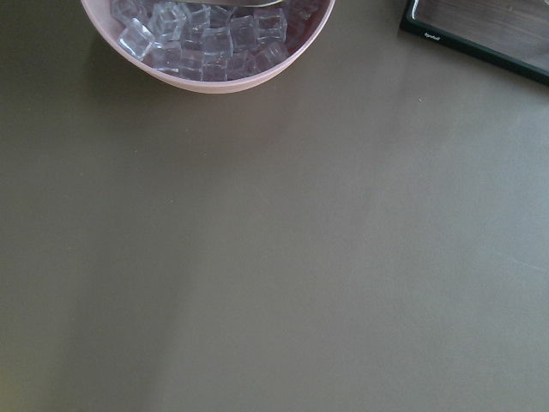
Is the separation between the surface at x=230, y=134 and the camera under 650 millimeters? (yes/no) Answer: Yes.
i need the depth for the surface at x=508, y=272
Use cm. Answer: Roughly 39.5 centimeters from the viewpoint.
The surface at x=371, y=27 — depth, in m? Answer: About 0.399 meters from the camera.
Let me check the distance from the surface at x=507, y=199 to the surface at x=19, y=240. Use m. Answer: ~0.469 meters
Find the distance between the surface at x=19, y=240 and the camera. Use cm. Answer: It's about 35.8 centimeters away.
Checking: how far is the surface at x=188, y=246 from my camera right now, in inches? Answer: I'd say 14.6 inches.
